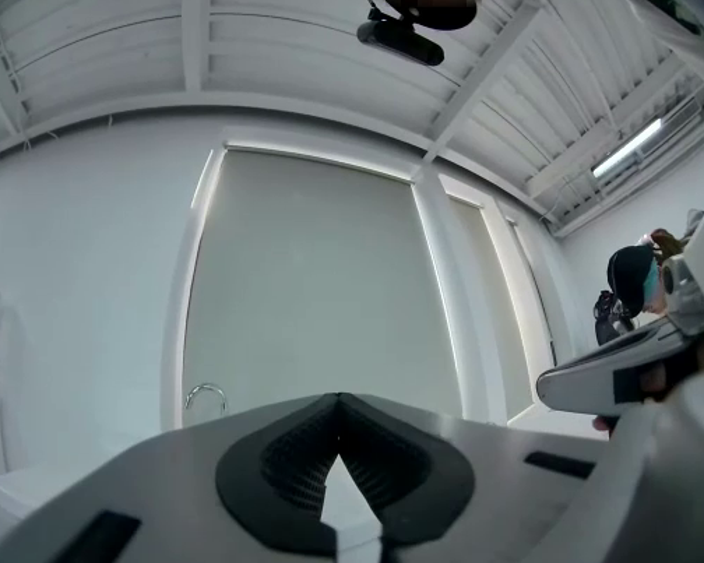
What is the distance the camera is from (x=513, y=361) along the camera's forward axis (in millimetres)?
1451

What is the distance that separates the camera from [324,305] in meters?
1.058

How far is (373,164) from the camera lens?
1.595m

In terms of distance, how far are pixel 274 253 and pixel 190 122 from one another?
117.6 cm

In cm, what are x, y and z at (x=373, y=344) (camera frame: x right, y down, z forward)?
(11.5, 32.8, 107.0)

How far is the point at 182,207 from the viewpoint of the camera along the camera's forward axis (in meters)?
0.802

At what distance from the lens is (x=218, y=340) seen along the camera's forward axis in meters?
0.810

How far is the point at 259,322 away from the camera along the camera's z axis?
0.908 metres

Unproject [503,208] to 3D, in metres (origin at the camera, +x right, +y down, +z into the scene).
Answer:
(1.821, -0.886, 2.208)

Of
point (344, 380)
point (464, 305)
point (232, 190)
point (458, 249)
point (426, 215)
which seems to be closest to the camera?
point (344, 380)

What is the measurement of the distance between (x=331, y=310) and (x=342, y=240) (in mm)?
443

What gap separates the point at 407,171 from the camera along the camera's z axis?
1685 mm

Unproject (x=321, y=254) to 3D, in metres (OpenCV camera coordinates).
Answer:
(-0.167, -0.150, 1.168)

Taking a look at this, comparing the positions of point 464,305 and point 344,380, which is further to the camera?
point 464,305

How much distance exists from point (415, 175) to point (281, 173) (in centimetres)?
112.2

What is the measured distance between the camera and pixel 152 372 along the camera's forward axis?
0.529m

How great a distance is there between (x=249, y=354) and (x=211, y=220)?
76.2cm

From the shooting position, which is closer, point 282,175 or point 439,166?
point 282,175

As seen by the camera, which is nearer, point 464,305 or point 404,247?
point 464,305

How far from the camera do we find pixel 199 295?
84.8 centimetres

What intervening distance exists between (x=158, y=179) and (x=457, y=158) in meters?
2.252

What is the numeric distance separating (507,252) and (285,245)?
6.671 ft

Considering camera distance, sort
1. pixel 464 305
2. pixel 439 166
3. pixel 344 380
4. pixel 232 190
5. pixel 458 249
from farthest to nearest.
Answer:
pixel 439 166, pixel 458 249, pixel 464 305, pixel 232 190, pixel 344 380
